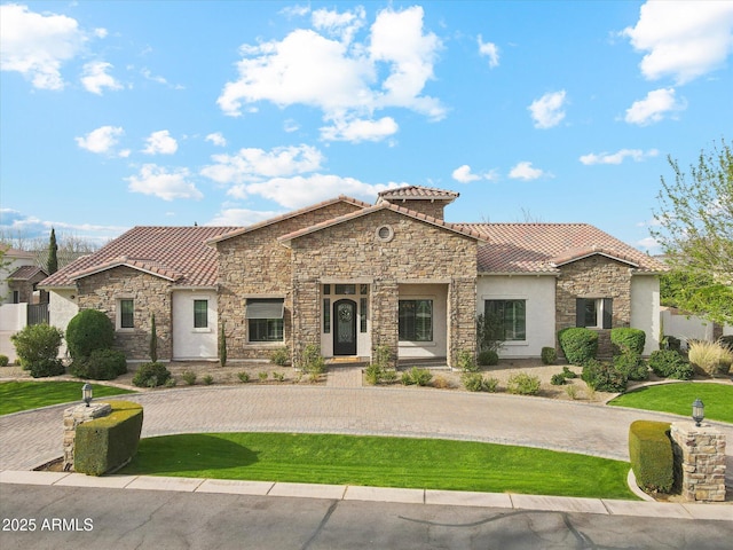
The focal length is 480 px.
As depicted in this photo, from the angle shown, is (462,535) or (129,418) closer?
(462,535)

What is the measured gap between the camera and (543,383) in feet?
62.7

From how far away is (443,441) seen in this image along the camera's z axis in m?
12.3

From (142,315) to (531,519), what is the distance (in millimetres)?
19356

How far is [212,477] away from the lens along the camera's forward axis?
1020 cm

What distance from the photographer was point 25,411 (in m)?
15.1

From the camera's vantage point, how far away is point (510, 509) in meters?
8.87

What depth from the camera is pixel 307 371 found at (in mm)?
19734

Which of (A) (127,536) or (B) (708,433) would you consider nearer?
(A) (127,536)

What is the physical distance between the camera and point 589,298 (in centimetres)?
2331

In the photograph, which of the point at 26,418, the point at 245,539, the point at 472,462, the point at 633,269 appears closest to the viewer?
the point at 245,539

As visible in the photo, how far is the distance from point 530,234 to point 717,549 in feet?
71.1

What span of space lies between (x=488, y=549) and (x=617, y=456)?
19.1 ft

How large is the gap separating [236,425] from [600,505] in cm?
913

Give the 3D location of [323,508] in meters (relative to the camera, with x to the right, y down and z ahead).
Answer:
(-0.79, 4.28, 8.82)

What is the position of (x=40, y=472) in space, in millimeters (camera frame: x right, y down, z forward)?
(-6994, 4240, 10320)

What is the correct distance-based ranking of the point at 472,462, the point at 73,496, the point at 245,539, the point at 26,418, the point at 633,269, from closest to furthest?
the point at 245,539 → the point at 73,496 → the point at 472,462 → the point at 26,418 → the point at 633,269

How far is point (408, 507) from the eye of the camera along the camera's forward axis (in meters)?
8.91

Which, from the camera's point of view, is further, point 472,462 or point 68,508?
point 472,462

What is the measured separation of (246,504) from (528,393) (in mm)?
11904

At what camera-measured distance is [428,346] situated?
23406 millimetres

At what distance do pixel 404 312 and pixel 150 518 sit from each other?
16141 millimetres

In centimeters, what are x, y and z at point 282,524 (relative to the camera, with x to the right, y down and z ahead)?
(-144, 425, 820)
